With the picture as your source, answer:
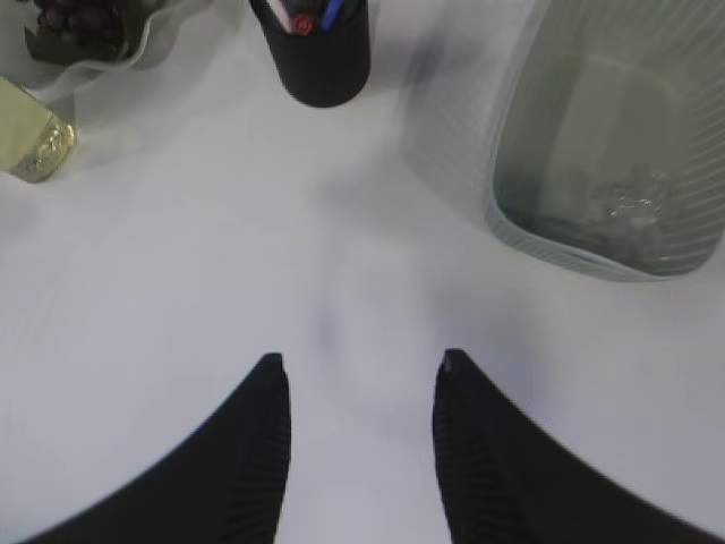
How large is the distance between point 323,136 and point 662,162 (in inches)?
10.89

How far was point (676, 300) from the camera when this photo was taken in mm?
436

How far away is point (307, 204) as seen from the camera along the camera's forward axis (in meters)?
0.47

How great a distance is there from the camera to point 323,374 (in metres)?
0.44

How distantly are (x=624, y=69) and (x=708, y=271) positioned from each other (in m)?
0.18

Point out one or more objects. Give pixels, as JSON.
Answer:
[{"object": "crumpled clear plastic sheet", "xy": [622, 198]}]

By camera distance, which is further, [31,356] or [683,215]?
[31,356]

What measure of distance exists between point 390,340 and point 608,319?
0.17 meters

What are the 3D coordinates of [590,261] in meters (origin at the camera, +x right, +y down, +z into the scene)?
(0.151, 0.007, 0.373)

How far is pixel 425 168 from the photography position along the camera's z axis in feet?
1.53

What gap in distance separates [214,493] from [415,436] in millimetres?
378

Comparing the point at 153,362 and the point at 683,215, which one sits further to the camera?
the point at 153,362

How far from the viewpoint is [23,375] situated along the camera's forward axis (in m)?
0.45

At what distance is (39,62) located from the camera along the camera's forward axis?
1.510ft

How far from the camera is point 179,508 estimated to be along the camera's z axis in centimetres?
6.6

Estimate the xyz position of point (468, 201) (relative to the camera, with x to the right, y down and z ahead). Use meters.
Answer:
(0.086, -0.041, 0.459)

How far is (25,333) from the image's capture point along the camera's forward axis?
0.46 metres

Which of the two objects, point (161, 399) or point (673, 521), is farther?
point (161, 399)
